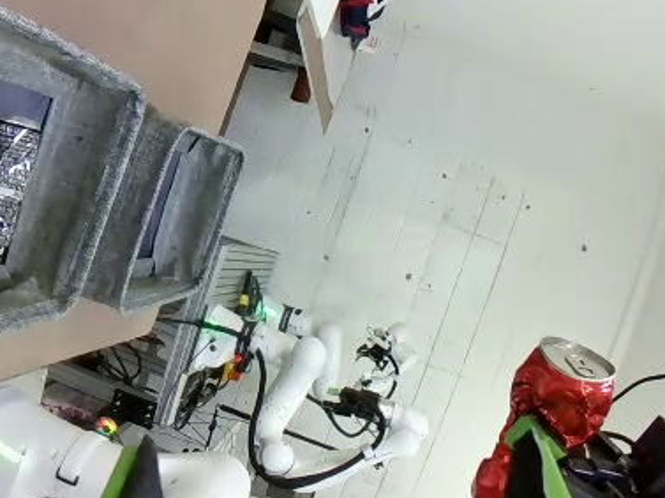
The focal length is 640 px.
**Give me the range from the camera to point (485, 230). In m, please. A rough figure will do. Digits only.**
3.7

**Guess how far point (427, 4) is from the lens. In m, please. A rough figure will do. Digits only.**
3.2

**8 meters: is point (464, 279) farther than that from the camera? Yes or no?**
no

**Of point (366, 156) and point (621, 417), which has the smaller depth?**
point (621, 417)

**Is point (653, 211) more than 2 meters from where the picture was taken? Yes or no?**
yes

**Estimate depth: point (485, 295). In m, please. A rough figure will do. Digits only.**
3.7

